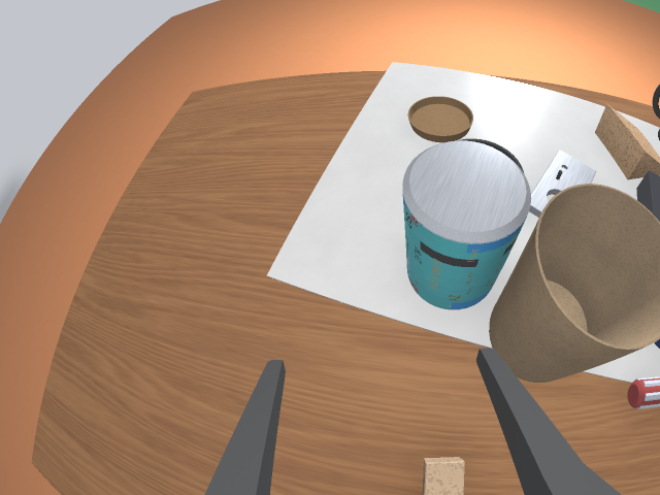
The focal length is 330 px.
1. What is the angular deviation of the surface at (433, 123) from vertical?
90°.
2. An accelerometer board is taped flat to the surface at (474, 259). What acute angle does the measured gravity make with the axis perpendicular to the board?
90°.
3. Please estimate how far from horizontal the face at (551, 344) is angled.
89°.
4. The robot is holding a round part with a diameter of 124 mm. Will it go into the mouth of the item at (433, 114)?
No.
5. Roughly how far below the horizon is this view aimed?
57°.
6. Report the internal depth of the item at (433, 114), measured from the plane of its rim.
9 mm.
